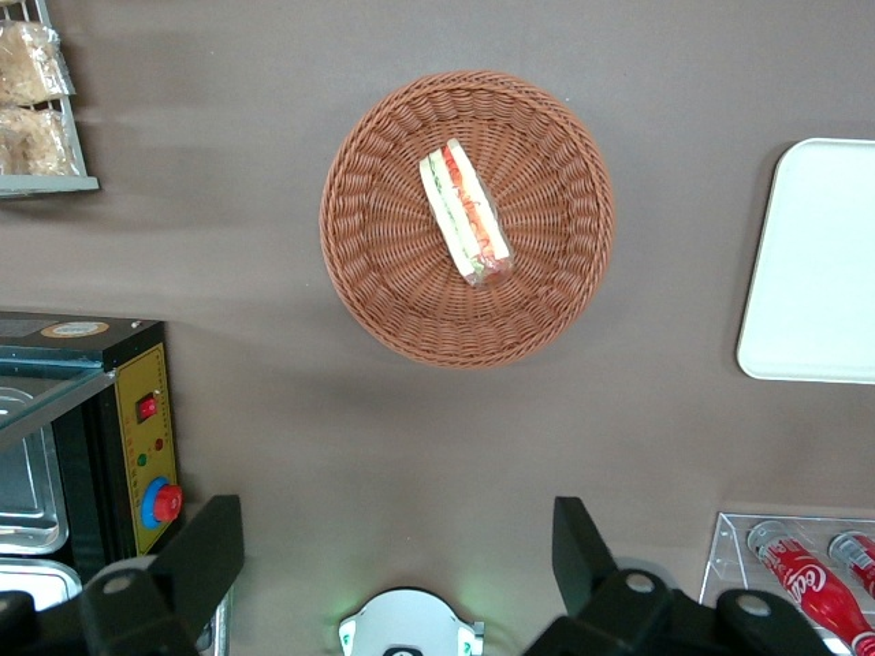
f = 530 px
Q1. how far to strafe and how far to raise or lower to aim at the round reddish-brown basket located at <376, 274>
Report lengths in inches. Format: JSON Use signs: + is right and up.
A1. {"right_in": -2.2, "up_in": 1.9}

Q2. Before grasping the sandwich located at <465, 212>, what lateral and vertical alignment move is needed, in inches? Format: JSON Positive means right and up.
A2. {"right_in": 1.4, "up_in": 4.3}

Q3. What depth would a depth sensor at the camera report for the round reddish-brown basket located at <376, 274>, in inches? Format: JSON
A3. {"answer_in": 23.0}

Q4. how far ahead of the gripper tips is the sandwich located at <465, 212> along its axis
Report lengths in inches. Format: JSON
A4. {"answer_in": 13.3}

